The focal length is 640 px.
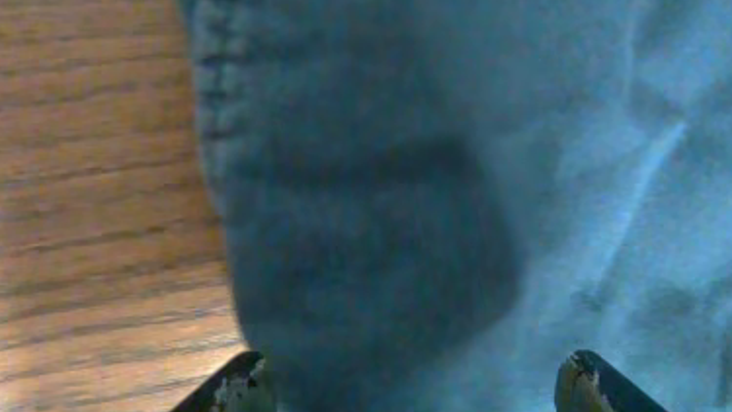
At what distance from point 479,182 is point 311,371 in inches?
1.90

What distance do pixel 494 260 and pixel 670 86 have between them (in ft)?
0.179

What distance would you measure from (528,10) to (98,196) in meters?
0.089

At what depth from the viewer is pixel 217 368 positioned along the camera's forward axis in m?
0.125

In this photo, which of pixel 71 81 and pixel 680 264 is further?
pixel 680 264

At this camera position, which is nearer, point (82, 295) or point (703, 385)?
point (82, 295)

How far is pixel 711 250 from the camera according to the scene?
137 mm

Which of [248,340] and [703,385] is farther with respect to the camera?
[703,385]

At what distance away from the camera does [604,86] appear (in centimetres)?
12.8

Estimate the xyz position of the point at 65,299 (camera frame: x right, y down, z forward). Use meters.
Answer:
(-0.053, 0.016, 0.119)

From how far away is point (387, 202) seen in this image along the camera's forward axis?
121 mm

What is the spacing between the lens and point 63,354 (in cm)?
12.0

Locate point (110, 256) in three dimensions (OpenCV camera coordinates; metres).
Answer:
(-0.046, 0.009, 0.120)

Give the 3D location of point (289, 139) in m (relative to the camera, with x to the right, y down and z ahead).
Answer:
(-0.013, -0.012, 0.115)

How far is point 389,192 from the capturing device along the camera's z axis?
0.398 ft

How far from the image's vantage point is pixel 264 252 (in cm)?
11.7

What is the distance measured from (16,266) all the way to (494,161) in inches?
3.53

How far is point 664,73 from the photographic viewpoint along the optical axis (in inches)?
5.15

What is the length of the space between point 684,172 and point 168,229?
10.8 cm

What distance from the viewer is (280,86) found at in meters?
0.114

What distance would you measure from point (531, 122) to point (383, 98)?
0.031 m
